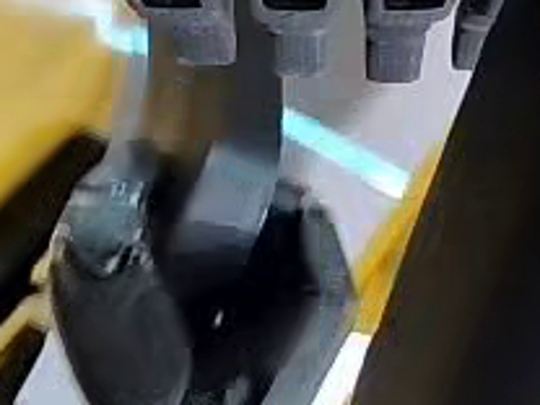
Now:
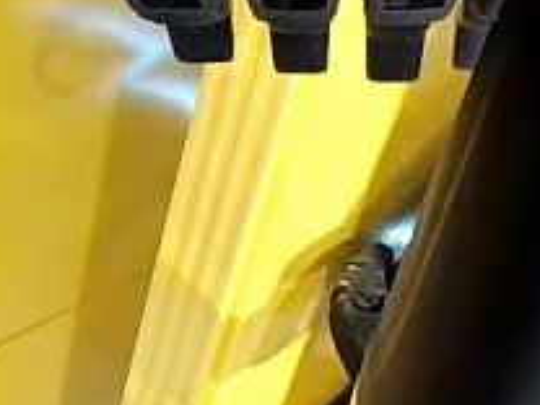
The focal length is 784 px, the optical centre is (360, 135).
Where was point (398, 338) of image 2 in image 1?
on the gripper
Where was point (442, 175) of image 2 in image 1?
on the gripper
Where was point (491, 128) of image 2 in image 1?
on the gripper
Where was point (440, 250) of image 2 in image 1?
on the gripper
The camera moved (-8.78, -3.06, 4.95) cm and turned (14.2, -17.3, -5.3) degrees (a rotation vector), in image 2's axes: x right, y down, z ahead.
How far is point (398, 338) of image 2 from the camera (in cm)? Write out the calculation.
Match in image 1: it moves with the camera, so can't triangulate
Estimated depth ~ 7.8 cm
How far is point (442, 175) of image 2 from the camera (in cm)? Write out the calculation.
Match in image 1: it moves with the camera, so can't triangulate
Estimated depth ~ 7.5 cm
